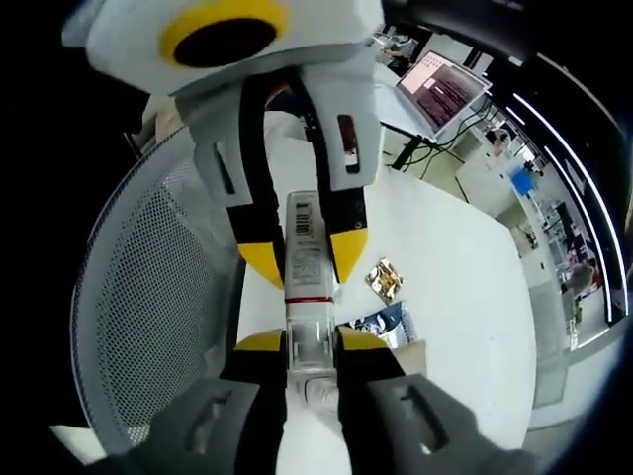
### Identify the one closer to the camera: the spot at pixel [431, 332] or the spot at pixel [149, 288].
The spot at pixel [149, 288]

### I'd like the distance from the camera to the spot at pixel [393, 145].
75.8 inches

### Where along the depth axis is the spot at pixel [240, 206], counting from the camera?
3.9 inches

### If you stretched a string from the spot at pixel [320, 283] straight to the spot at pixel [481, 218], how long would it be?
32.2 inches

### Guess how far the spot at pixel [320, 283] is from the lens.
4.5 inches

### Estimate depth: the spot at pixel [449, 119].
14.8 inches

